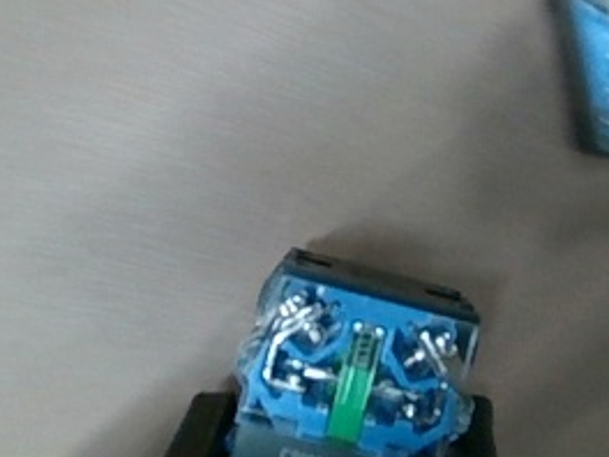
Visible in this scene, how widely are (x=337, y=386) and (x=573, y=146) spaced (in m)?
0.065

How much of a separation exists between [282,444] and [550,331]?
5.7 cm

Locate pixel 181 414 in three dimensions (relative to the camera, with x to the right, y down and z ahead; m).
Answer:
(-0.023, 0.034, 0.177)

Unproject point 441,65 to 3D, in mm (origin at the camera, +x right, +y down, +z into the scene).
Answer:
(26, -31, 168)

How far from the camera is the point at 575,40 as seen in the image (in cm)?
14.4

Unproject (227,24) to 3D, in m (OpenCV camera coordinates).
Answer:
(-0.015, -0.039, 0.170)

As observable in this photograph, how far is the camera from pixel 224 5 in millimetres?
170

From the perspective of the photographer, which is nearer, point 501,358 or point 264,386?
point 264,386

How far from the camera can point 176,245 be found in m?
0.174

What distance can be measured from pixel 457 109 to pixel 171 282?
6.3 cm

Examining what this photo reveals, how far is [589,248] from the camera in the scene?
0.169 m

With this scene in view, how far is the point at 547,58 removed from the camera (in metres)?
0.166

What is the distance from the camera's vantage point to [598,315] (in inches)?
6.70

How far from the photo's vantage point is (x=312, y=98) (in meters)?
0.170

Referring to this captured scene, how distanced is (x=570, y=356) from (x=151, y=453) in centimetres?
8.1

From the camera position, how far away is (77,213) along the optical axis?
175 millimetres

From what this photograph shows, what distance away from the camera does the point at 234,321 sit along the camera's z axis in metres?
0.175

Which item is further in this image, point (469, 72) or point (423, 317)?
point (469, 72)

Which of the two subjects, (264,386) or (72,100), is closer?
(264,386)

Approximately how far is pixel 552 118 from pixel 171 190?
7.4 centimetres

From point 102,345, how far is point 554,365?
0.281 ft
